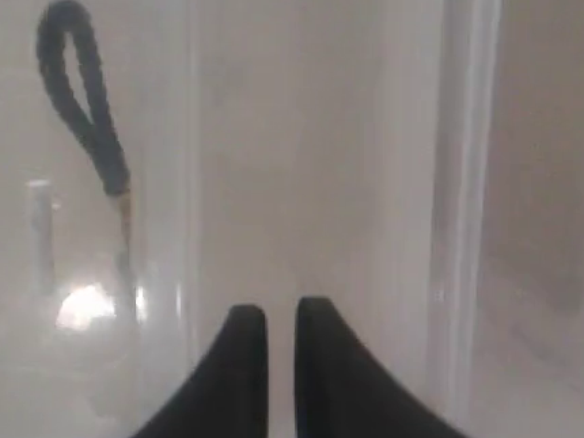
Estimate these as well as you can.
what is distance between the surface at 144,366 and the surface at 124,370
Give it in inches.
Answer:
Estimated: 0.2 in.
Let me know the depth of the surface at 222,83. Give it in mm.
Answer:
Looks like 176 mm.
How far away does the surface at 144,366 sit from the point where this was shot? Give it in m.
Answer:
It's roughly 0.189 m from the lens.
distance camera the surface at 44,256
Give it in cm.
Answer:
The camera is 18.1 cm from the surface at 44,256.
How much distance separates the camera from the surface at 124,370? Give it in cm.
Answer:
18.8 cm, roughly.
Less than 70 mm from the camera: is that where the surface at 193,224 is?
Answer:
no
